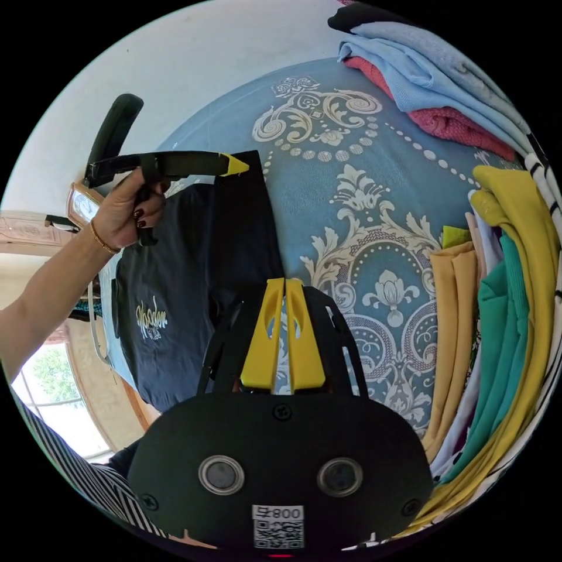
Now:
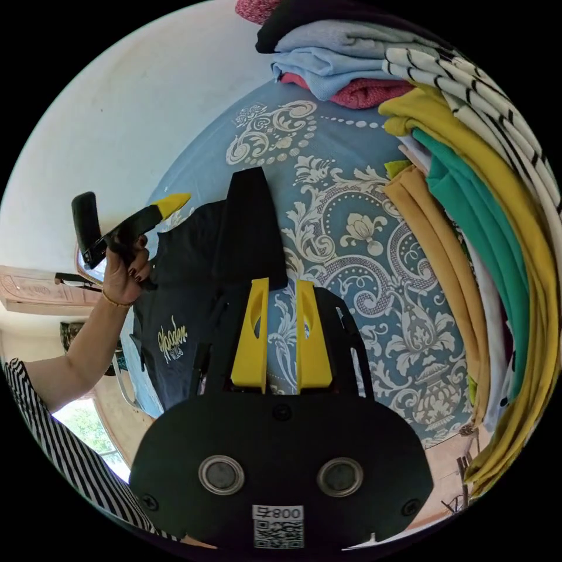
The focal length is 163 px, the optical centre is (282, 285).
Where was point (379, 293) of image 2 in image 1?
[380, 362]
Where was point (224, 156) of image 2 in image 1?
[251, 126]
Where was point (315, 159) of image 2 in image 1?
[365, 177]
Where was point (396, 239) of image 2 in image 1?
[419, 316]
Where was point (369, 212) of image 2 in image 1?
[405, 276]
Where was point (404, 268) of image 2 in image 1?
[413, 347]
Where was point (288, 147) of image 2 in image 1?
[336, 146]
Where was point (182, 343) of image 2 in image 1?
[161, 327]
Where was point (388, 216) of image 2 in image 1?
[422, 289]
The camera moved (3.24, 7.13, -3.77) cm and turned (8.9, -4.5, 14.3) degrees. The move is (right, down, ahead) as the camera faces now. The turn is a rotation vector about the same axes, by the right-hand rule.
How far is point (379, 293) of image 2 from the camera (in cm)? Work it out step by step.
Match in image 1: (380, 362)
Lens distortion: too large to triangulate
Depth ≈ 17.3 cm
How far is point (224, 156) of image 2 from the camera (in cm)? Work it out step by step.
Match in image 1: (251, 126)
Lens distortion: too large to triangulate
Depth ≈ 32.5 cm
